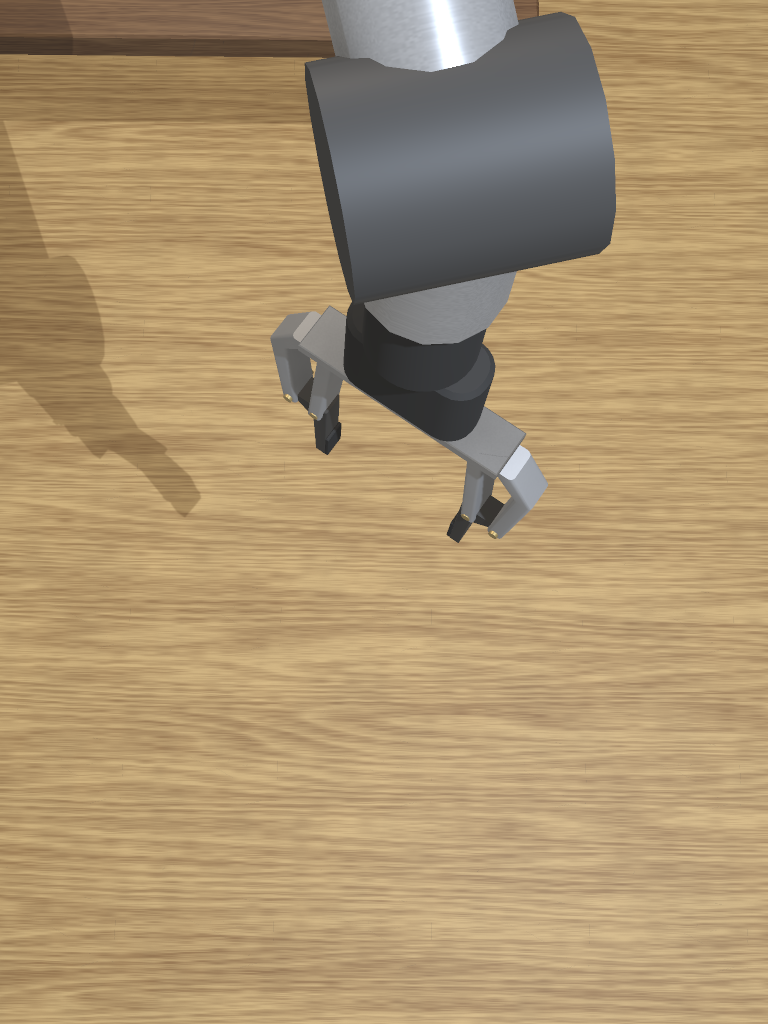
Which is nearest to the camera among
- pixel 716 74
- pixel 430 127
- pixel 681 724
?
pixel 430 127

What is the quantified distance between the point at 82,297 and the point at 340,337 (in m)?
1.175

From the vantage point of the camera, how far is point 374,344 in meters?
0.485

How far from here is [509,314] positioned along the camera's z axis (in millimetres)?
1662

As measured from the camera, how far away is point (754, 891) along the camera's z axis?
1.521 meters

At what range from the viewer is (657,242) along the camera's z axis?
1.683 metres

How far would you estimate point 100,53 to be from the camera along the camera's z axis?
1.098 m

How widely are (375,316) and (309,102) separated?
79 millimetres

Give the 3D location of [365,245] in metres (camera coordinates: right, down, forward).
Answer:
(-0.005, -0.073, 0.368)

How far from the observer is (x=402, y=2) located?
0.362m

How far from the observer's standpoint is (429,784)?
154.4cm

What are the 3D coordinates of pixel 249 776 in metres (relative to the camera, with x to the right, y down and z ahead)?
(-0.154, 0.304, 1.546)

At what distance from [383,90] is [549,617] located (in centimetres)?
126.1

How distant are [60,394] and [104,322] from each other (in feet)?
0.344

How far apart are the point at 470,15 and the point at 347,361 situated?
0.194 m

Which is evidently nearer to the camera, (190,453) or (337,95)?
(337,95)

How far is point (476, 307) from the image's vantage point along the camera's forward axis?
0.432m

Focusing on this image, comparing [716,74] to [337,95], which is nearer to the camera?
[337,95]

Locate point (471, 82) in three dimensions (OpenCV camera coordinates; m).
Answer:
(0.024, -0.115, 0.362)

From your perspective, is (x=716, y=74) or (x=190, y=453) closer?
(x=190, y=453)

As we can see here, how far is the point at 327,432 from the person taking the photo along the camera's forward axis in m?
0.654

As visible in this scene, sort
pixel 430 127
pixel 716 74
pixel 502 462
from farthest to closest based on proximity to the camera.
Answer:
pixel 716 74 > pixel 502 462 > pixel 430 127

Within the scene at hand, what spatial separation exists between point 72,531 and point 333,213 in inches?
49.56
